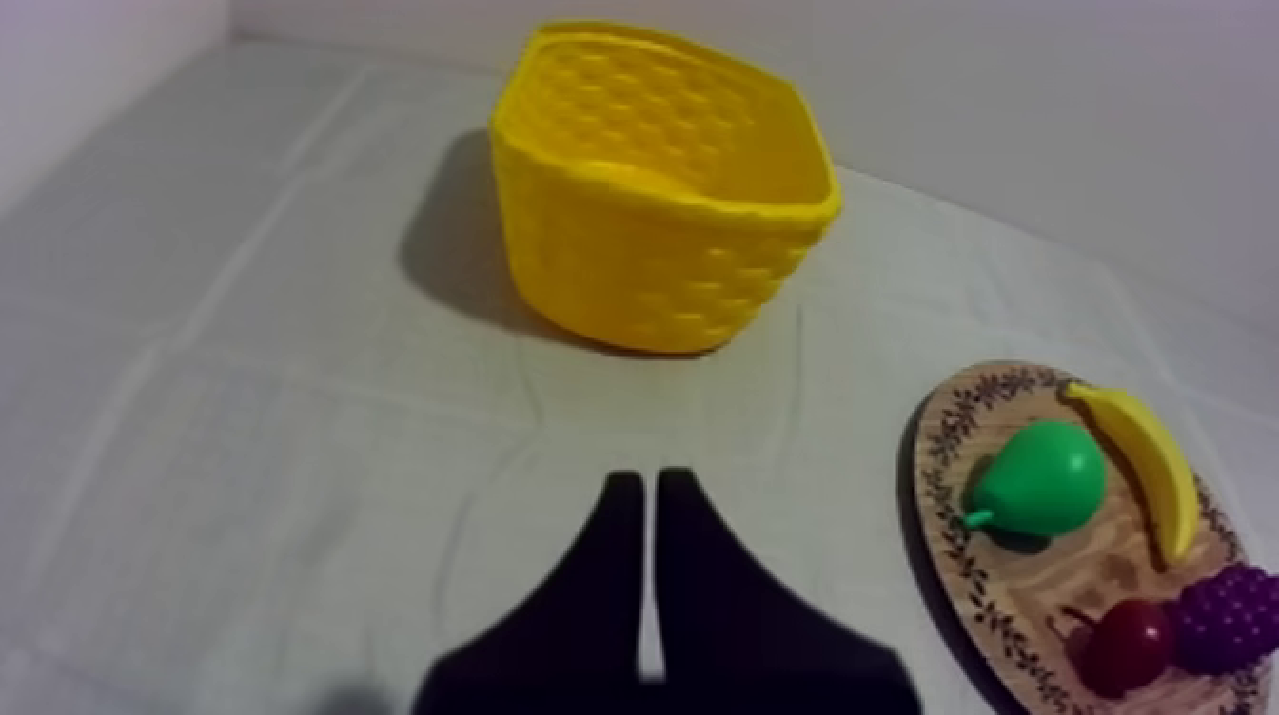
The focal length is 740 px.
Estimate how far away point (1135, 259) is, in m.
0.738
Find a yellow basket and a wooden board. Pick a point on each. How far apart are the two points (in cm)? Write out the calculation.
Yellow basket: at (623, 246), depth ≈ 36.6 cm
Wooden board: at (1009, 584), depth ≈ 36.0 cm
Difference across the image ≈ 28.1 cm
Depth difference = 36.6 − 36.0 = 0.6 cm
Straight-line distance = √(difference across the image² + depth difference²) = √(28.1² + 0.6²) = 28.1 cm
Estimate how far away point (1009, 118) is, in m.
0.650
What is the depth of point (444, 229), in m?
0.486
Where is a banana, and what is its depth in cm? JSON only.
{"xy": [1125, 417], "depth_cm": 45.9}
